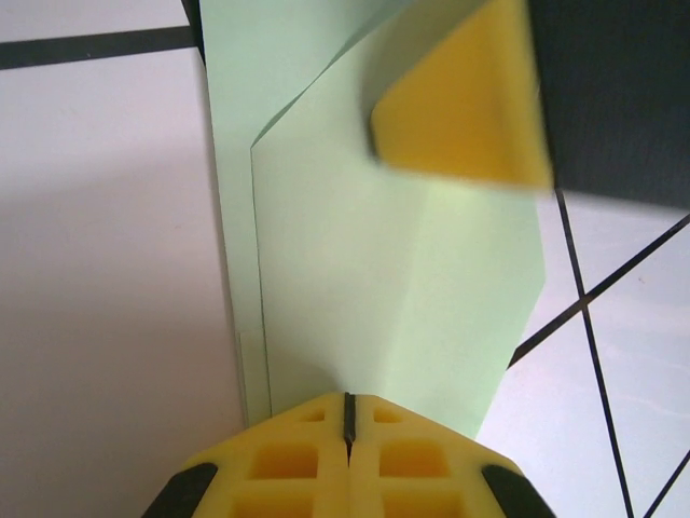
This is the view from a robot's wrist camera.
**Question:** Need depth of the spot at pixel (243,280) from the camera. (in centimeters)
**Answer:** About 9 cm

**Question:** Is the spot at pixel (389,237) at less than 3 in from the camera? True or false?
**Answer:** False

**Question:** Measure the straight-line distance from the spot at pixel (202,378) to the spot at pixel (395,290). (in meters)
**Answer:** About 0.05 m

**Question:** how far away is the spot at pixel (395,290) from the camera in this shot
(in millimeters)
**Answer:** About 105 mm

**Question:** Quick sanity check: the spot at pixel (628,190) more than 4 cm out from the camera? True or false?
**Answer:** True

